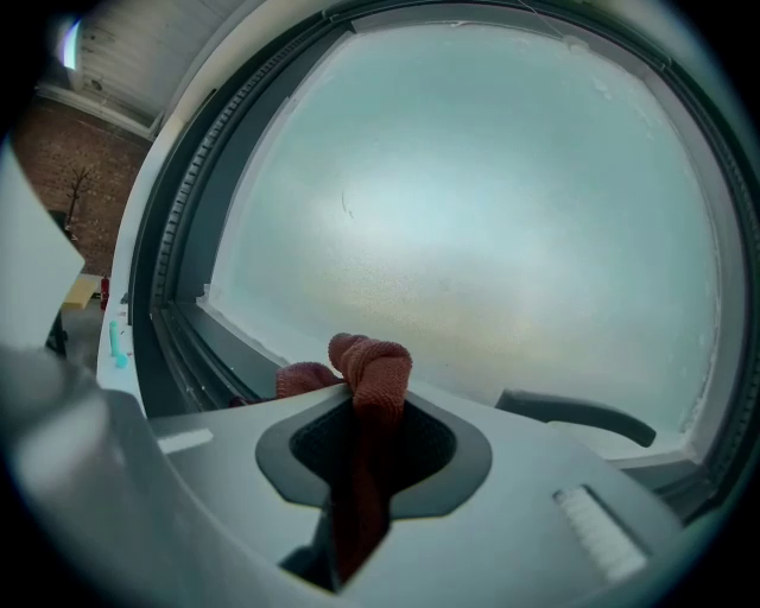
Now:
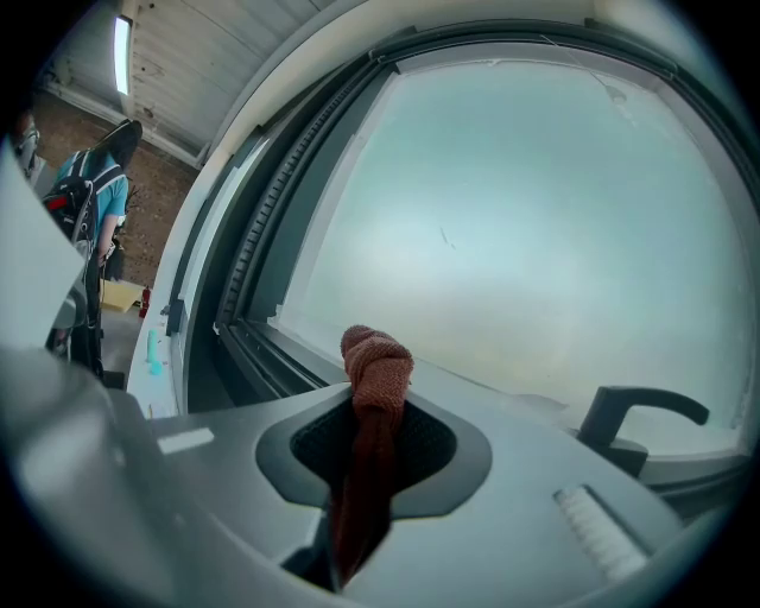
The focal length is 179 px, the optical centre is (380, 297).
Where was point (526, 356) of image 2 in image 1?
[423, 341]
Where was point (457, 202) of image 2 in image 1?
[368, 163]
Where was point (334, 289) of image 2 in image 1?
[248, 264]
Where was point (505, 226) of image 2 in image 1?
[415, 188]
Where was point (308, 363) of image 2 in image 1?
[215, 342]
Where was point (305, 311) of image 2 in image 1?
[227, 289]
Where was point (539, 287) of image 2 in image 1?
[446, 262]
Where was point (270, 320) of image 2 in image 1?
[198, 300]
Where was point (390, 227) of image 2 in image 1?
[299, 195]
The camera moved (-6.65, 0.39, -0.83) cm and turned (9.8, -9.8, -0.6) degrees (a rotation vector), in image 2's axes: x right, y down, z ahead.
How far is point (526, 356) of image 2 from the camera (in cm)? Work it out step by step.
In image 1: (423, 341)
Lens distortion: too large to triangulate
Estimated depth ≈ 11.5 cm
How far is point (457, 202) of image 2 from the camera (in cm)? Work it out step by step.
In image 1: (368, 163)
Lens distortion: too large to triangulate
Estimated depth ≈ 17.1 cm
